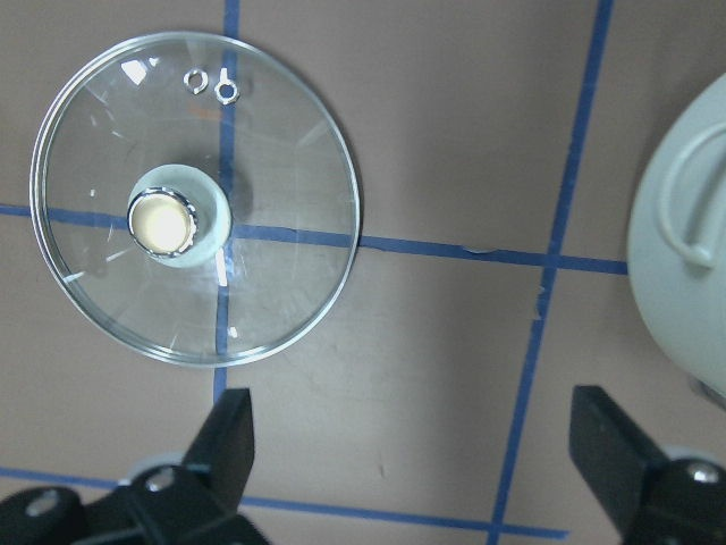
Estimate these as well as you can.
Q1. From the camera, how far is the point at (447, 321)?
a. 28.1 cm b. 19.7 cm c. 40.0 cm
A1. c.

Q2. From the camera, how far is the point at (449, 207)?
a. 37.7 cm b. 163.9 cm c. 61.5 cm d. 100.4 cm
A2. a.

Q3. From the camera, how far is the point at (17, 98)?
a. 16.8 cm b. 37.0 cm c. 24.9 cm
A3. b.

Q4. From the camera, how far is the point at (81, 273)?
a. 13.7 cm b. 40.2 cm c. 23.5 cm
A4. b.

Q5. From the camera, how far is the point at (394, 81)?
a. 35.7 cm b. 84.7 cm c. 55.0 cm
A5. a.

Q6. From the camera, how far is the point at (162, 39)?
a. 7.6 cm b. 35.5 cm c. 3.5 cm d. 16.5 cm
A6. b.

